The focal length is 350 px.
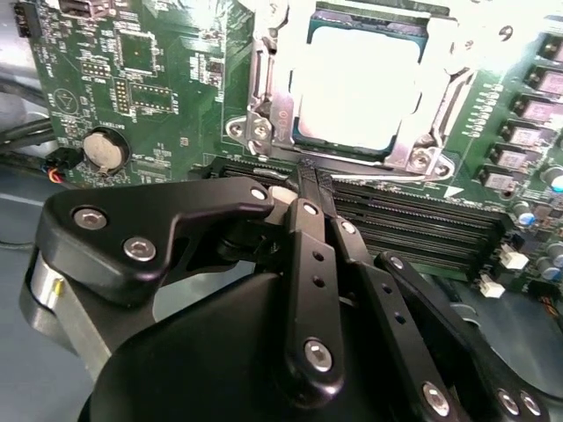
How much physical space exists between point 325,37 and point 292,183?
0.06 metres

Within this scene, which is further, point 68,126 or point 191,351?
point 68,126

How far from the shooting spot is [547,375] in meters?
0.15

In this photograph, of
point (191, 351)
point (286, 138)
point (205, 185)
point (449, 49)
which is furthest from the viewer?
point (286, 138)

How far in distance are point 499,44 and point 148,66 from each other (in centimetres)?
13.8

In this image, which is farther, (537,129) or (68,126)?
(68,126)

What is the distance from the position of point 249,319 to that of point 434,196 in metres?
0.12

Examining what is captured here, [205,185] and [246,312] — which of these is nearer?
[246,312]

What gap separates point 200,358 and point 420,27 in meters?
0.12

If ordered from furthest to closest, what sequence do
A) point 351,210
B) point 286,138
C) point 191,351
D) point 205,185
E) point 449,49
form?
point 351,210
point 286,138
point 449,49
point 205,185
point 191,351

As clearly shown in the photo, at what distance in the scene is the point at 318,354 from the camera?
0.209 feet

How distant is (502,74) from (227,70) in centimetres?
10.6

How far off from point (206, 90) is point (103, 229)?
0.319 ft

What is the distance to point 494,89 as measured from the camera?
132mm

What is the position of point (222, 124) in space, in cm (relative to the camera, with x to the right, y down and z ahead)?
(-2.6, -3.9, 15.9)

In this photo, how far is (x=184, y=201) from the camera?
9.1 cm

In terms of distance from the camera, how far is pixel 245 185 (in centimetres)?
11.1

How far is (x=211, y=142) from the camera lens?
0.545ft

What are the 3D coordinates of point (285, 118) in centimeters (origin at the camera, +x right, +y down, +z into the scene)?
(0.2, -3.8, 14.5)

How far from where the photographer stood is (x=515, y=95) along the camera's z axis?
5.20 inches

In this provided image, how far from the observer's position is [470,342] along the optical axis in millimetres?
91

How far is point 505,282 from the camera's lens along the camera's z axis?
0.16 m

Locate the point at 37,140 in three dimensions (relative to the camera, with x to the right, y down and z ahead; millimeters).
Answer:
(-135, -39, 193)
